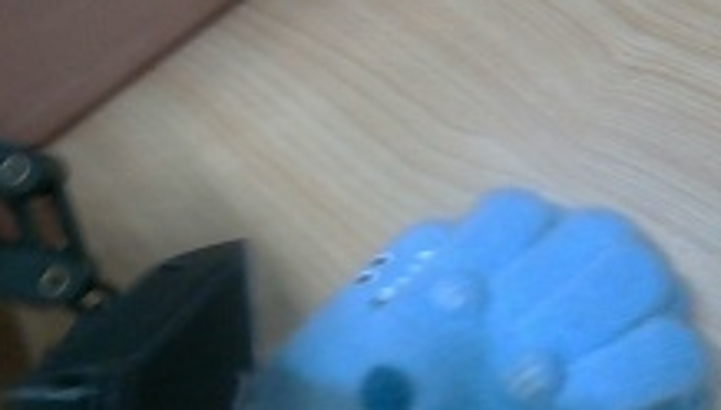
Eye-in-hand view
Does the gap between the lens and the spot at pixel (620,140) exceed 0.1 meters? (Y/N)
Y
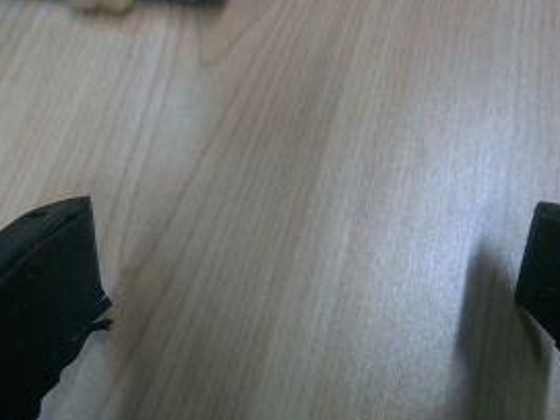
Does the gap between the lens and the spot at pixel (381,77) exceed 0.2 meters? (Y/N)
N
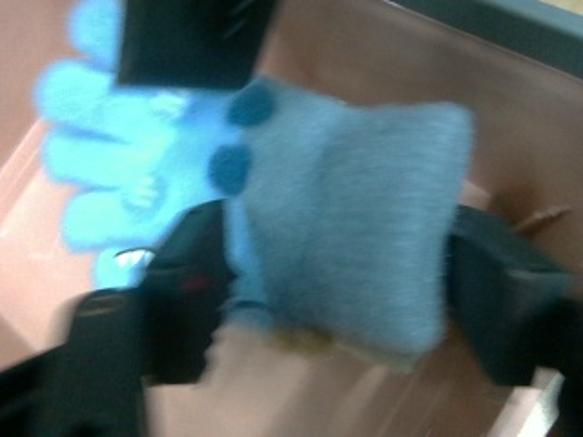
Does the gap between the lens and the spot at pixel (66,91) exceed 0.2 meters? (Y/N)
N
